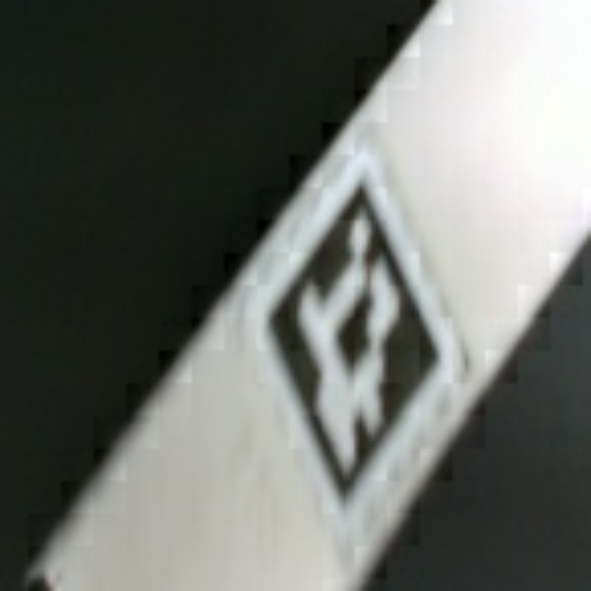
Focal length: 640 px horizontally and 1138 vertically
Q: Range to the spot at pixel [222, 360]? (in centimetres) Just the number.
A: 9.4
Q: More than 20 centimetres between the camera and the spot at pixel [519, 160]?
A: no
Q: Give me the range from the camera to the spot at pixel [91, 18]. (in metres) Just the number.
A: 0.126
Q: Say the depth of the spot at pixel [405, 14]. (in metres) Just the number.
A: 0.129
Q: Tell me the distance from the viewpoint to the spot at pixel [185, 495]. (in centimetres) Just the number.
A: 9.3
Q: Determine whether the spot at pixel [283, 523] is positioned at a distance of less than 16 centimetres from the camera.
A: yes
